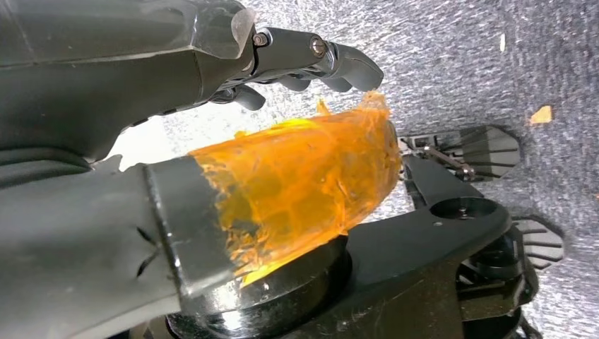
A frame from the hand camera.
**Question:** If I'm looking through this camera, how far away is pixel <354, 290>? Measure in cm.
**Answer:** The camera is 15.5 centimetres from pixel <354, 290>.

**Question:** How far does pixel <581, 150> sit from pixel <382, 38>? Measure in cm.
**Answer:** Best guess: 36.1 centimetres.

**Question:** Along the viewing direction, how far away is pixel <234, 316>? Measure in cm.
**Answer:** Maybe 13.3 centimetres.

